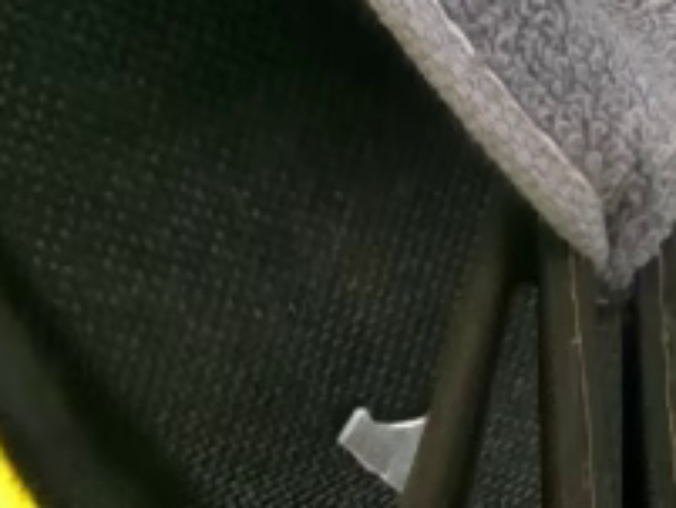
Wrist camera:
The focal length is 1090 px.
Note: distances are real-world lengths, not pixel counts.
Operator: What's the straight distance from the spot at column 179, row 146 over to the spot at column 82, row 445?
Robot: 0.035 m
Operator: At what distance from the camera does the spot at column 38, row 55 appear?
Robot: 0.119 m
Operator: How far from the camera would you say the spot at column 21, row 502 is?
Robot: 0.118 m
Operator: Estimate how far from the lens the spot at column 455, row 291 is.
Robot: 0.141 m
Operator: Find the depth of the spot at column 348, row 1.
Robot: 0.130 m
